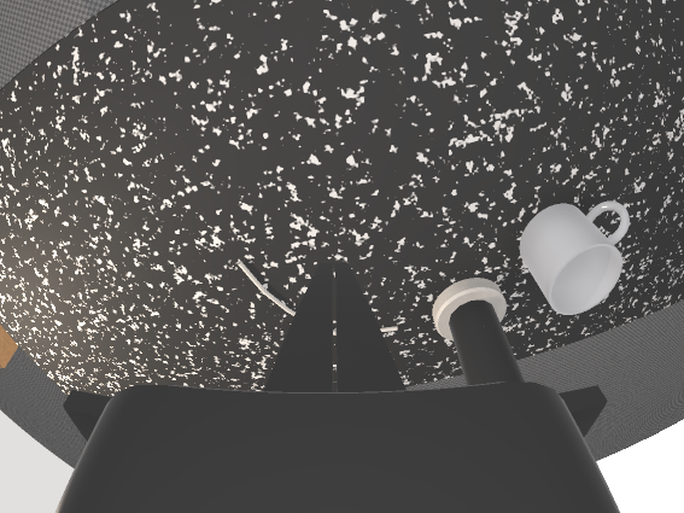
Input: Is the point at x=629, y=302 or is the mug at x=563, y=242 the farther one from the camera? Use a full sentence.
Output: Comparing the mug at x=563, y=242 and the point at x=629, y=302, the more distant object is the point at x=629, y=302.
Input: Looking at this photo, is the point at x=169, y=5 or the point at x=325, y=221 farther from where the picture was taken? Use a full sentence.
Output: Checking the point at x=169, y=5 against the point at x=325, y=221, the farther from the camera turns out to be the point at x=325, y=221.
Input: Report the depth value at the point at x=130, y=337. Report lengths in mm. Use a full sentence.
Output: The range from the camera to the point at x=130, y=337 is 467 millimetres.
